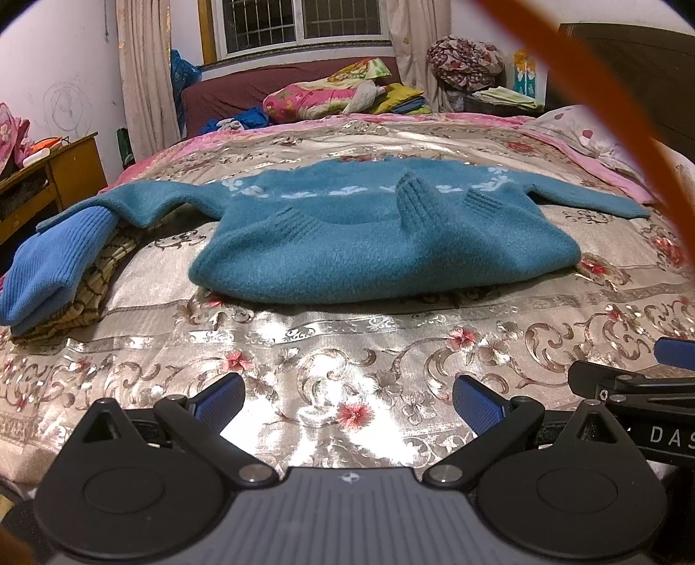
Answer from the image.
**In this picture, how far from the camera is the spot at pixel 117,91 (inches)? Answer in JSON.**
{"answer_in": 62.8}

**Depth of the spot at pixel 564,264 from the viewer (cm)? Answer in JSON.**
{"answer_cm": 29.5}

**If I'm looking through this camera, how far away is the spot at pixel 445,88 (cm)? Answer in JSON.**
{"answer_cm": 179.3}

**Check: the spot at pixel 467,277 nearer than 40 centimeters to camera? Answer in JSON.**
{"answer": true}

